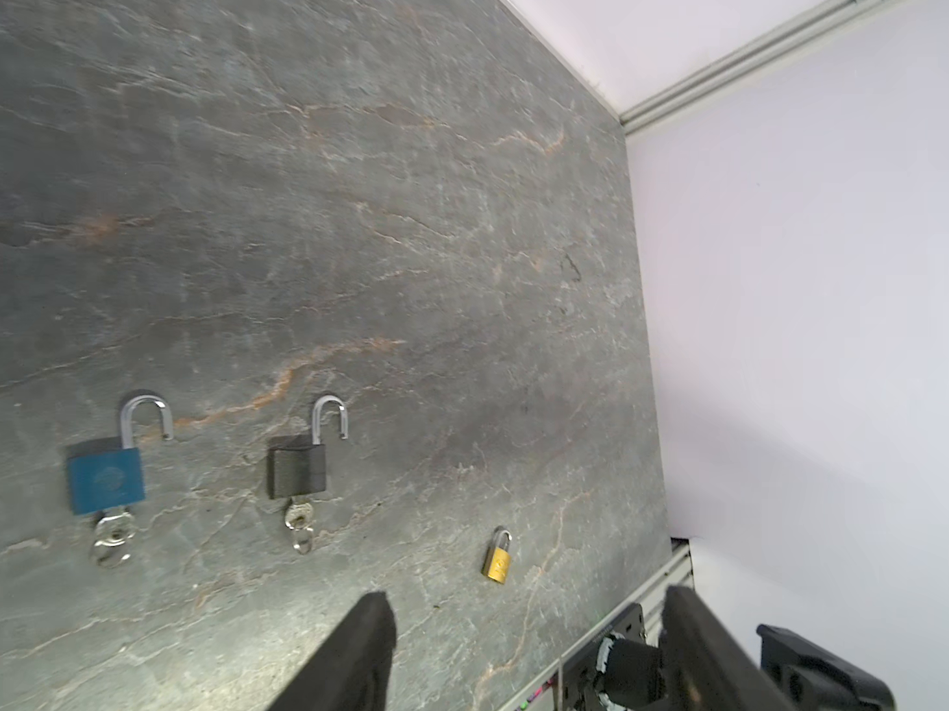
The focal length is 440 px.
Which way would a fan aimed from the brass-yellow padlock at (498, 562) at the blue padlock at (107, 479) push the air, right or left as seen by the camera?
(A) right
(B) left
B
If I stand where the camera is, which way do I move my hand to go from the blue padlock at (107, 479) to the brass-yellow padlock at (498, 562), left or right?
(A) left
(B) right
B
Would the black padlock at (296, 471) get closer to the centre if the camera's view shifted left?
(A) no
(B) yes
B
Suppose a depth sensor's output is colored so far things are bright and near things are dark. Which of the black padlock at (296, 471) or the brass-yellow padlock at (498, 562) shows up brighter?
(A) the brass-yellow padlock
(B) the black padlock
A
